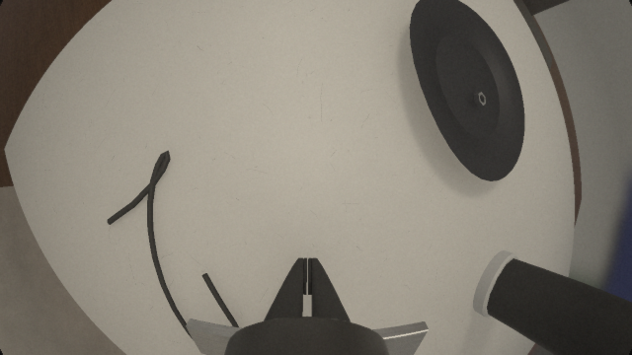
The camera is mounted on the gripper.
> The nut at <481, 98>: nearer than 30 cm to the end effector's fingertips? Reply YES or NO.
YES
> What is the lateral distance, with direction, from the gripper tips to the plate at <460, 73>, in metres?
0.147 m right, approximately.
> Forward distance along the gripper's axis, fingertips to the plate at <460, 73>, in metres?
Roughly 0.065 m.
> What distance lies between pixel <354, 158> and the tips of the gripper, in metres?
The fingertips are 0.077 m from pixel <354, 158>.
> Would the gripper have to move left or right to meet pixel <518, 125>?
It's right for pixel <518, 125>.
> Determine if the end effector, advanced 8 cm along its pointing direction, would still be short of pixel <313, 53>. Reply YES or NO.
NO
